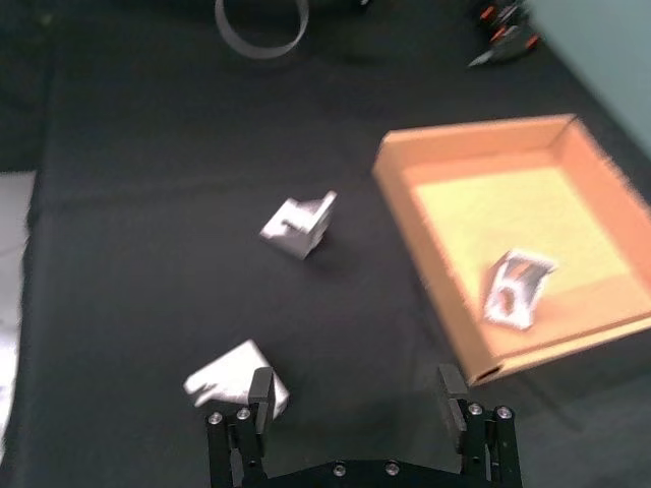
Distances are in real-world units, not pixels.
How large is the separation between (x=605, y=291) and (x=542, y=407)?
0.127 metres

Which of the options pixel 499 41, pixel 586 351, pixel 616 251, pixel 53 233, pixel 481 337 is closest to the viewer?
pixel 481 337

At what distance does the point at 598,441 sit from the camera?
26.9 centimetres

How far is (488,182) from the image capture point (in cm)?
37.7

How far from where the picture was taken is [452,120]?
1.375 ft

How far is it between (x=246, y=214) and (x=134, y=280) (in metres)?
0.095

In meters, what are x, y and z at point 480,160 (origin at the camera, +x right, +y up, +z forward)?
(0.152, 0.083, 0.390)

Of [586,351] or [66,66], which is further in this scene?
[66,66]

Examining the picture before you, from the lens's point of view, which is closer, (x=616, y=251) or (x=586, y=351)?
(x=586, y=351)

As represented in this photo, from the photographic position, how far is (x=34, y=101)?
35.7cm

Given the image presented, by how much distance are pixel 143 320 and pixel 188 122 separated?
187 millimetres

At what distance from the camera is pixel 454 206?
354mm

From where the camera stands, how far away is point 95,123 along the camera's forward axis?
341 millimetres

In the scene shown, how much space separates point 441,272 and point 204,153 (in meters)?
0.219

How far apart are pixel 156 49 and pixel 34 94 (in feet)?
0.392

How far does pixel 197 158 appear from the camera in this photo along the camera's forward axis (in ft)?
1.112

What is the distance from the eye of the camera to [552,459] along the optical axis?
257 mm

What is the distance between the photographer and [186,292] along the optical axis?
0.905 feet

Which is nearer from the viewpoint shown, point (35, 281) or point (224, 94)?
point (35, 281)

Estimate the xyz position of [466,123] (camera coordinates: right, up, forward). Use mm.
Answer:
(149, 128, 421)

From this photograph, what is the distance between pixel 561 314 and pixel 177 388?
0.288 metres

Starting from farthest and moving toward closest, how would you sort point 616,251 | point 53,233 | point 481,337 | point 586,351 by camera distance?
1. point 616,251
2. point 586,351
3. point 53,233
4. point 481,337

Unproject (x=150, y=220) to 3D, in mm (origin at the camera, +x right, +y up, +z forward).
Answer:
(-132, 19, 301)
